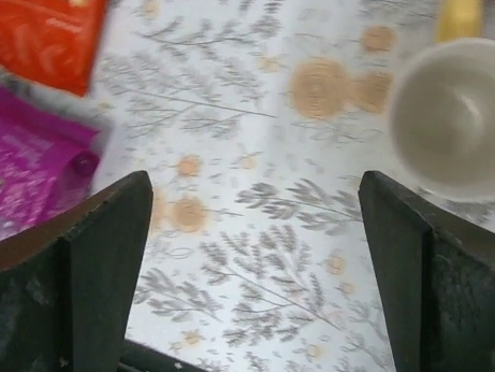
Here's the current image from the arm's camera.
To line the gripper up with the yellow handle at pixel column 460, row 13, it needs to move 10 centimeters right.
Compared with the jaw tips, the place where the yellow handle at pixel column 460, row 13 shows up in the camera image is higher.
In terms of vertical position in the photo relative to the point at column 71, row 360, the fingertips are further up.
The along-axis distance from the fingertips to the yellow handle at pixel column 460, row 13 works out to 11 centimeters.
